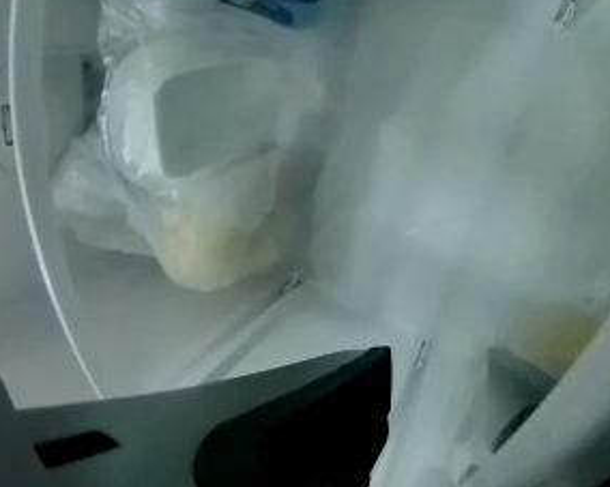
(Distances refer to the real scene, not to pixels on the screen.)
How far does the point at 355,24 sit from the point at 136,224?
11.07 inches

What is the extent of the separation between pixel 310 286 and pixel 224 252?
0.594ft

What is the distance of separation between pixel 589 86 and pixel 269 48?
0.891 ft

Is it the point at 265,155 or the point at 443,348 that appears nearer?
the point at 265,155

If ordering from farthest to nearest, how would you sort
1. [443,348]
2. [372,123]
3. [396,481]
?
[443,348] > [372,123] > [396,481]

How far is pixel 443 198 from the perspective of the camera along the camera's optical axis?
30.7cm

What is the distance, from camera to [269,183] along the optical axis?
313 millimetres

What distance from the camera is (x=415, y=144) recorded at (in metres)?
0.301

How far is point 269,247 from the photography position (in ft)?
1.213

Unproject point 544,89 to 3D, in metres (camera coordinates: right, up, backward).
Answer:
(0.198, 0.133, -0.204)

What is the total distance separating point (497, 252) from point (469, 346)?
0.139 meters

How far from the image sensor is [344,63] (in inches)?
12.22

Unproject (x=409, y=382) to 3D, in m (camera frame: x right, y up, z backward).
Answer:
(0.106, -0.160, -0.347)

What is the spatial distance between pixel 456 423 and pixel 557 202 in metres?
0.254

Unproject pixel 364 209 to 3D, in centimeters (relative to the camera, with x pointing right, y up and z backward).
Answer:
(6.5, 3.8, -36.9)

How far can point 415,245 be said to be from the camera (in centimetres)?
34.9

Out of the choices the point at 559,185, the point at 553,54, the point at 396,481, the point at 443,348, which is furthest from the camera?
the point at 443,348

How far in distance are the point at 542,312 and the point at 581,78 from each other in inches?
9.99

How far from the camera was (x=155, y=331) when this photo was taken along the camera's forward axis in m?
0.378

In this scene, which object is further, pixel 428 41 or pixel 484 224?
pixel 484 224

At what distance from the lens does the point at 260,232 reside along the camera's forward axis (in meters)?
0.342

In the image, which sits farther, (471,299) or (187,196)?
(471,299)

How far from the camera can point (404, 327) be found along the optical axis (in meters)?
0.406
